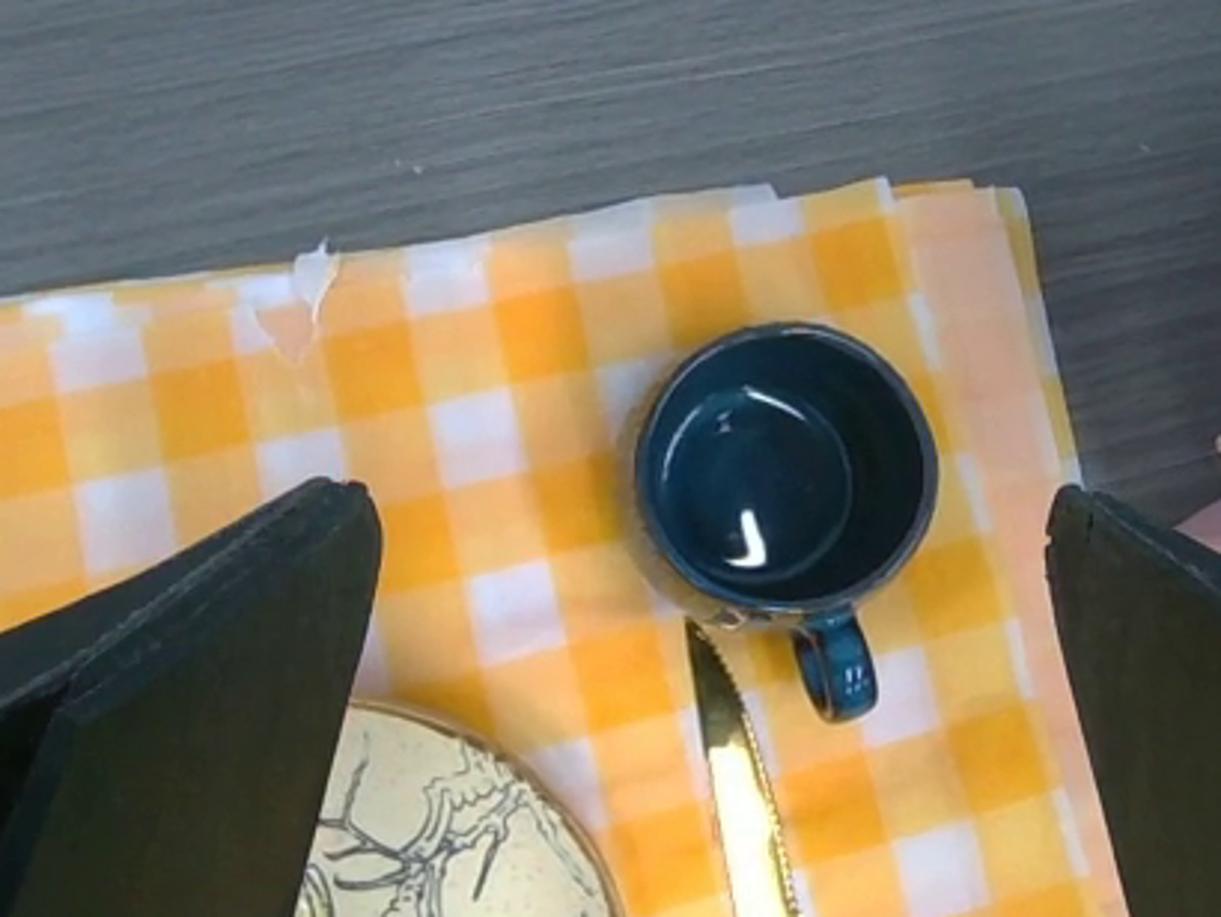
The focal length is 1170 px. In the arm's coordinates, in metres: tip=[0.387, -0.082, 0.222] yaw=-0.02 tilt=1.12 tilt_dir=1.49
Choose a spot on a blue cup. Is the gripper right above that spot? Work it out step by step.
Blue cup: at (781, 451)
Going straight down, the gripper lands at: (636, 593)
Gap right in the picture: about 0.042 m
Gap up in the picture: about 0.042 m
Picture right, in the arm's axes = (cos(yaw), sin(yaw)) = (cos(-0.02), sin(-0.02)) = (1.000, -0.020)
Picture up, in the arm's axes = (-sin(yaw), cos(yaw)) = (0.020, 1.000)
Move = gap right * picture right + gap up * picture up = 0.042 * (1.000, -0.020) + 0.042 * (0.020, 1.000) = (0.043, 0.041) m
New position = tip + move = (0.387, -0.082) + (0.043, 0.041) = (0.430, -0.041) m
Distance to move = sqrt(0.043^2 + 0.041^2) = 0.059 m
Lined up (within 0.02 m)? 0.059 >= 0.02, so no
